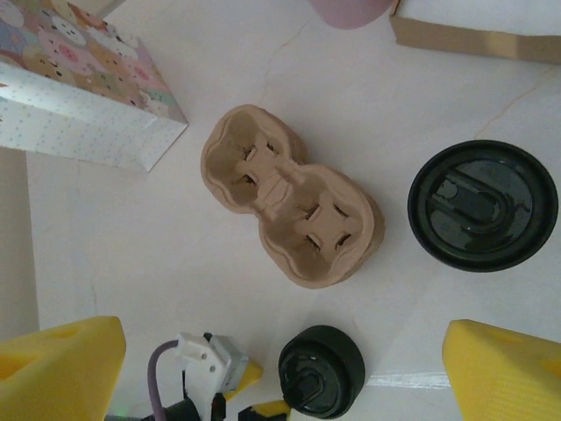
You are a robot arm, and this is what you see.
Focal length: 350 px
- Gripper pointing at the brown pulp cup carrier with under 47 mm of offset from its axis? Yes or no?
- no
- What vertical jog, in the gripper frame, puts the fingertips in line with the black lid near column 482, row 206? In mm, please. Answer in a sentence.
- Go 23 mm down.
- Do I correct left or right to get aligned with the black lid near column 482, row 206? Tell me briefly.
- Hmm, right.
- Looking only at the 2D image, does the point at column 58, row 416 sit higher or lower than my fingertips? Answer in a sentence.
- The point at column 58, row 416 is lower in the 2D image.
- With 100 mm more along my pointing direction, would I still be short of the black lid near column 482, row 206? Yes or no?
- yes
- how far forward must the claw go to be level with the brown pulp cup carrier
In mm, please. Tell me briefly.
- Approximately 252 mm.
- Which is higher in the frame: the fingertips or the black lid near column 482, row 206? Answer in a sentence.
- The black lid near column 482, row 206 is higher in the frame.
